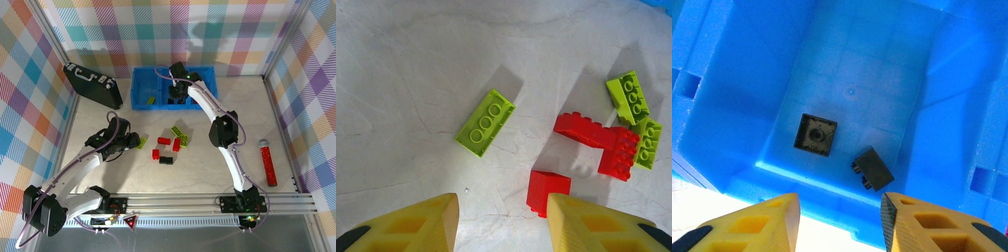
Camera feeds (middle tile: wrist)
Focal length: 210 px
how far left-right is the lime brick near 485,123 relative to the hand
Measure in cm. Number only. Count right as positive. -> -1.5
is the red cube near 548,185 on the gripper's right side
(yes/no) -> Yes.
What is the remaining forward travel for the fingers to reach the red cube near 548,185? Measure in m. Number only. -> 0.089
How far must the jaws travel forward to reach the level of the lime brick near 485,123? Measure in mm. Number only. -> 117
